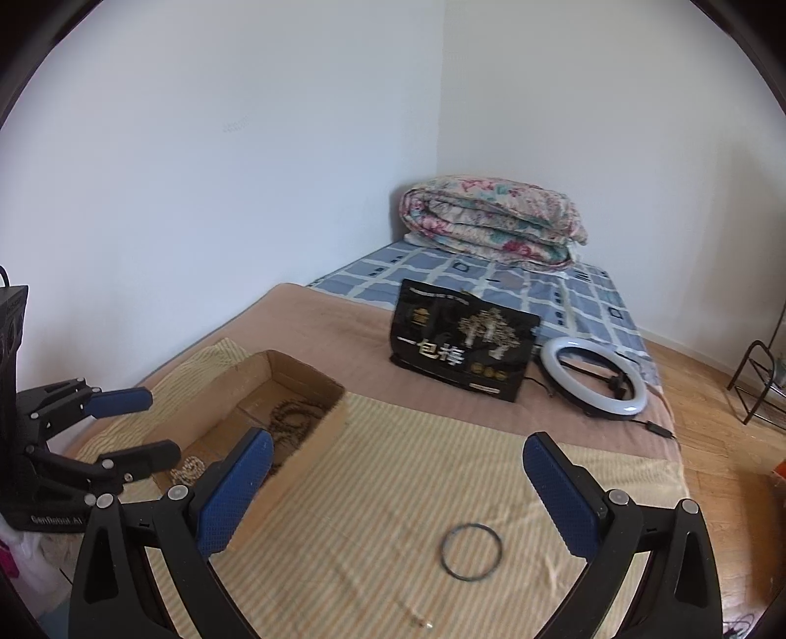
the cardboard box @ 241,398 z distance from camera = 42 cm.
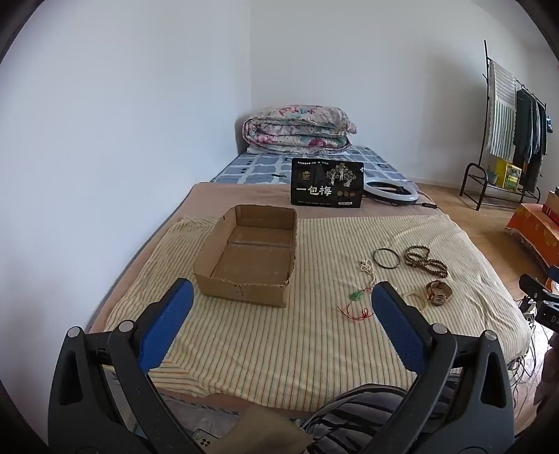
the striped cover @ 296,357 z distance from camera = 27 cm.
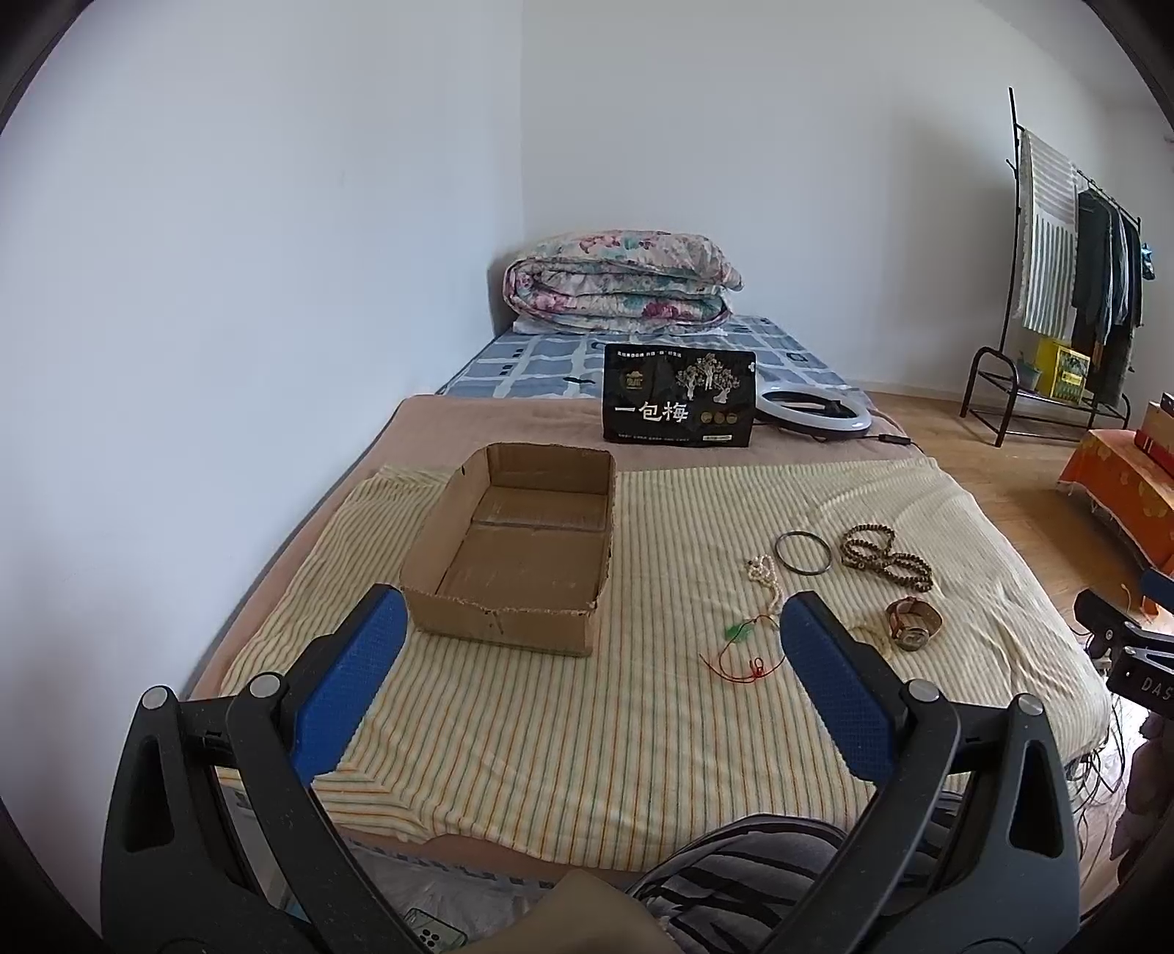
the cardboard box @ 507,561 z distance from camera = 45 cm.
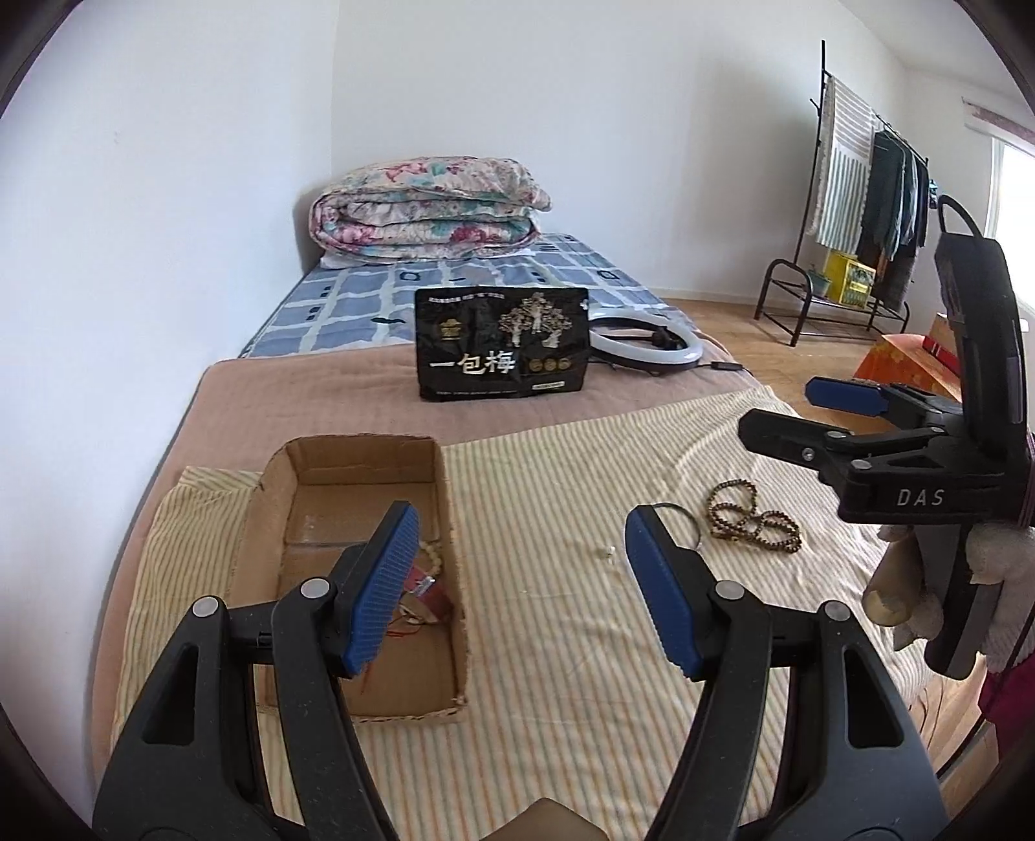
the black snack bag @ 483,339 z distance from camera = 51 cm.
